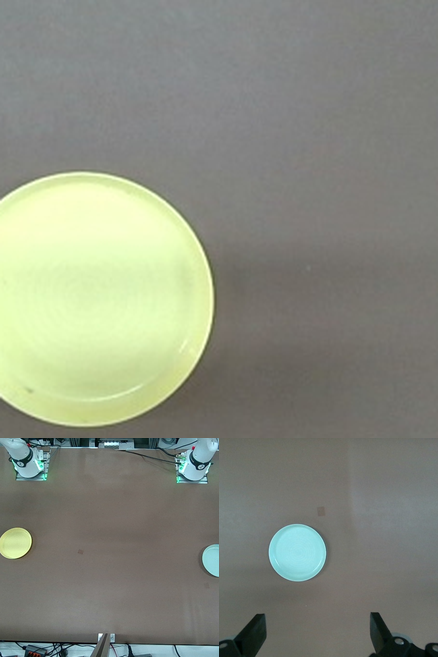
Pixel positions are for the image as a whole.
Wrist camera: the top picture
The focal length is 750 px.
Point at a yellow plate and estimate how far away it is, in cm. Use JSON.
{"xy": [84, 298], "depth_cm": 54.8}
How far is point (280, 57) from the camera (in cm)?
52.9
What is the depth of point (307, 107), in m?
0.53
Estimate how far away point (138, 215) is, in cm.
54.0
